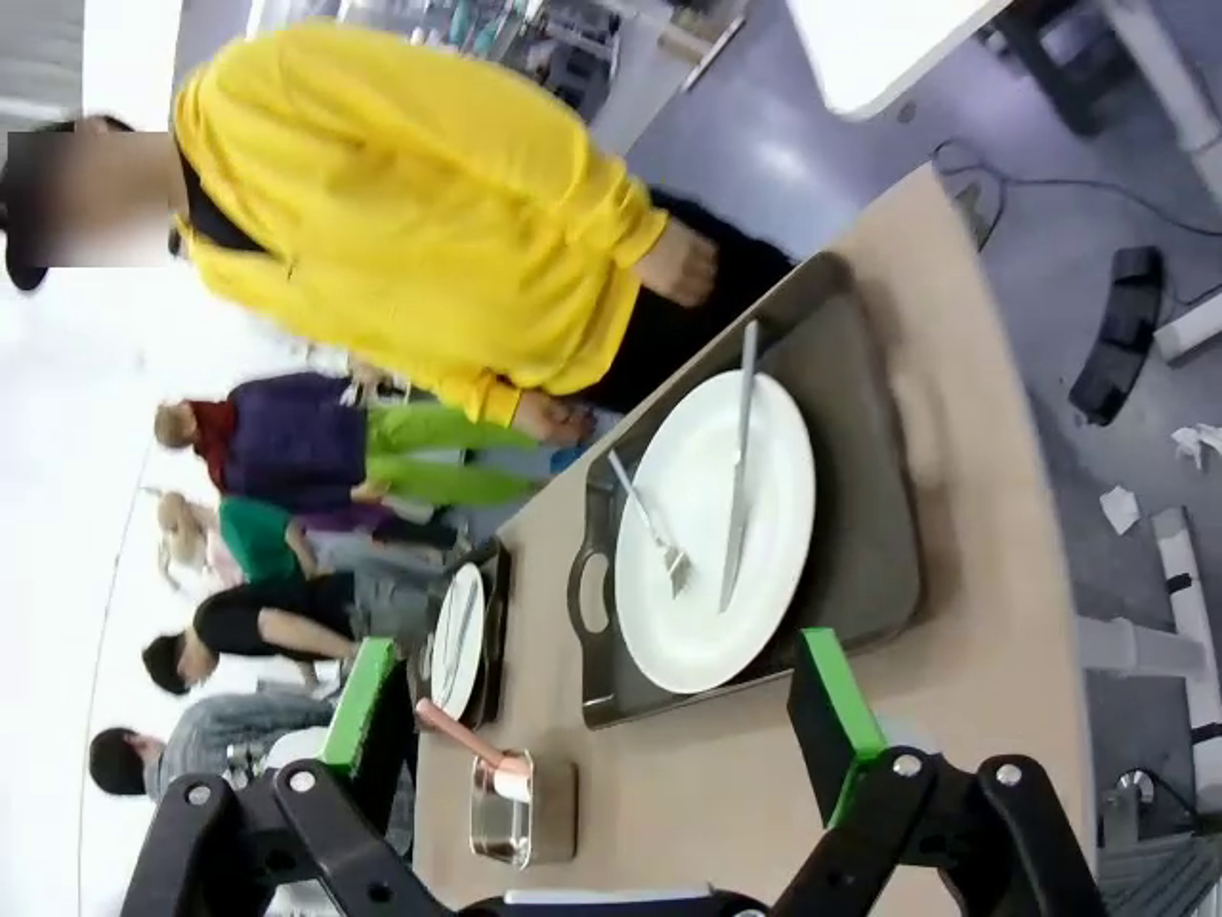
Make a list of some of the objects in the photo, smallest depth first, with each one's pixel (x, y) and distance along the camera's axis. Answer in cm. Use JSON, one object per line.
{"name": "dark gray tray", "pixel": [860, 579], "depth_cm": 41.4}
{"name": "silver knife", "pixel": [739, 509], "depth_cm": 53.3}
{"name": "white plate", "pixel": [684, 642], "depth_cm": 55.1}
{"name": "silver fork", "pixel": [676, 564], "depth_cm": 58.9}
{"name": "metal square container", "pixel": [539, 830], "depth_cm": 60.4}
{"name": "white paper scrap", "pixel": [1190, 442], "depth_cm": 86.2}
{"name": "white paper scrap", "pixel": [1119, 505], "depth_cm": 96.9}
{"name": "black plastic part", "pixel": [1121, 346], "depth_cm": 100.1}
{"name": "white plate", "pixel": [455, 656], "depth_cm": 105.9}

